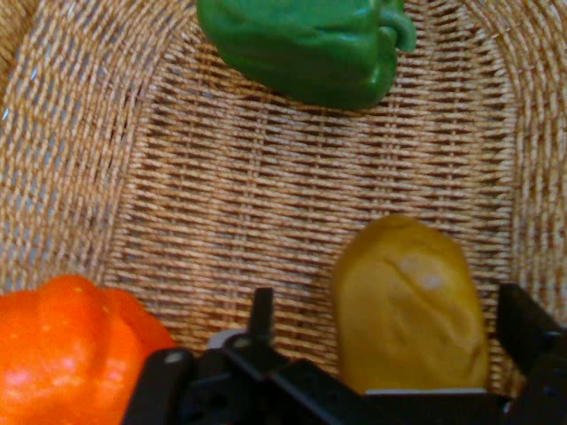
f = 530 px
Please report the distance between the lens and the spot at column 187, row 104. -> 26.7 centimetres
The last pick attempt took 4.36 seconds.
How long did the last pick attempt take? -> The last pick attempt took 4.36 seconds.
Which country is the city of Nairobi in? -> Nairobi is in Kenya.
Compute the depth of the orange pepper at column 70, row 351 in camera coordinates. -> 16.6 centimetres
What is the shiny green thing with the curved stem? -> A green bell pepper
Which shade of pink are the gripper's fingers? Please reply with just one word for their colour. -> Black
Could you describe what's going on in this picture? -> A gripper is reaching over a woven wicker surface with three pieces of what look like toy or real produce on it. There is a green pepper at the top, a bright orange pepper-like item at the lower left, and a yellow-brown potato-like item between the gripper's fingers.
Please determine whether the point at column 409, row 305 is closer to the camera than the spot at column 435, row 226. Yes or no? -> yes
